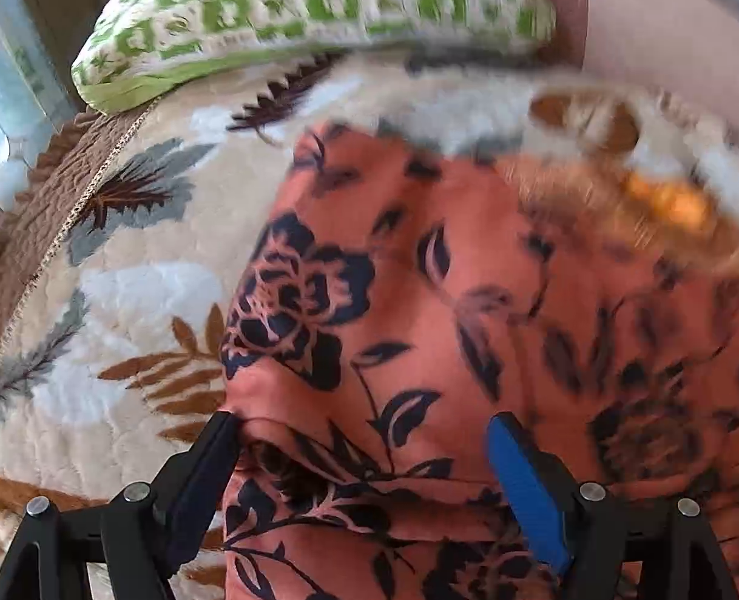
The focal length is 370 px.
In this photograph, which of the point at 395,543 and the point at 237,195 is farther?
the point at 237,195

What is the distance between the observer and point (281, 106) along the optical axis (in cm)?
26.0

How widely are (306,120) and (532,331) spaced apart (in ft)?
0.67

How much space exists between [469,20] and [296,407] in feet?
1.09

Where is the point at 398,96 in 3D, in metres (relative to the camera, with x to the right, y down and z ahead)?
(0.022, -0.155, 0.255)

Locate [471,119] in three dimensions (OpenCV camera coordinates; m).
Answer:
(0.072, -0.128, 0.238)

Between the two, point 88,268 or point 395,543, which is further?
point 88,268

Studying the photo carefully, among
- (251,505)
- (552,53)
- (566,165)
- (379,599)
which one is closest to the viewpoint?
(379,599)

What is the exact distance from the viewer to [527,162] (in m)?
0.21

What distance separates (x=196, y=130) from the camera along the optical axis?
0.26 m

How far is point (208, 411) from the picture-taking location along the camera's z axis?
160 millimetres

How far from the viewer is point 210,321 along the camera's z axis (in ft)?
0.61

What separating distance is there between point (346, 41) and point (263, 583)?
374 mm

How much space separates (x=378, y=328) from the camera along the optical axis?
14.6cm

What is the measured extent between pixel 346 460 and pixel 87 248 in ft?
0.81

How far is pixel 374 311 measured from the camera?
0.15m

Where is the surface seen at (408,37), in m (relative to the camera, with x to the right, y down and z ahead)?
(0.036, -0.234, 0.274)

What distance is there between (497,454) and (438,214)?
0.380 feet

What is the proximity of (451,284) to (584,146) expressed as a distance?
179mm

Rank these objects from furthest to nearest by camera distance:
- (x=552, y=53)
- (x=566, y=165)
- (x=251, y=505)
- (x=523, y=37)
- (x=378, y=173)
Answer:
1. (x=552, y=53)
2. (x=523, y=37)
3. (x=566, y=165)
4. (x=378, y=173)
5. (x=251, y=505)

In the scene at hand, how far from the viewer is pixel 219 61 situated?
0.28 meters

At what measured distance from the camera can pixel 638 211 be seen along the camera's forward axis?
0.19 metres

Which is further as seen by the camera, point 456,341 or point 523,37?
point 523,37
